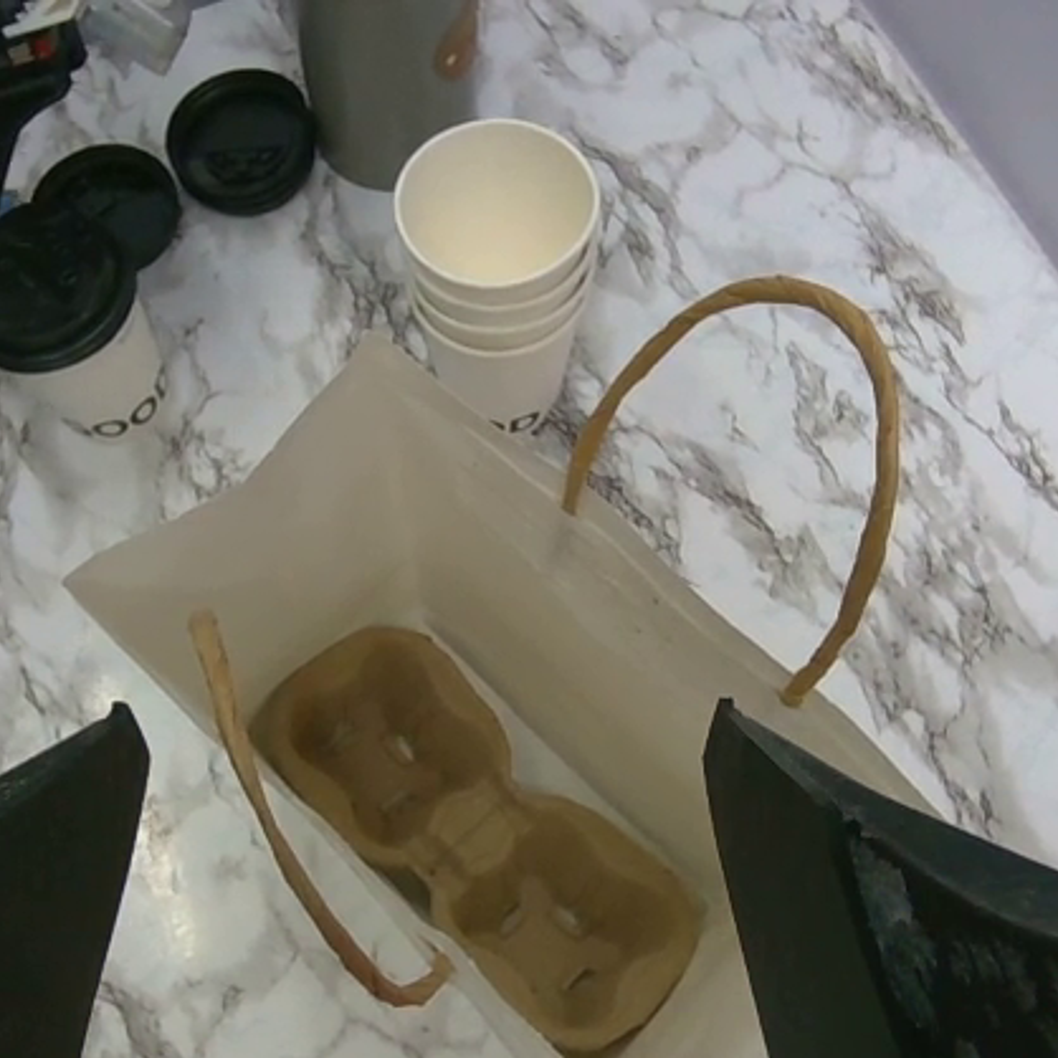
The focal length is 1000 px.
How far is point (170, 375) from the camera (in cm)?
59.2
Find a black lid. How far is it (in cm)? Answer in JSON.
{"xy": [244, 127], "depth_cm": 62.4}
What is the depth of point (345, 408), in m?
0.30
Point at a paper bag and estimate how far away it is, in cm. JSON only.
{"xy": [391, 512], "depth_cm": 36.4}
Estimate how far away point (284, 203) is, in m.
0.62
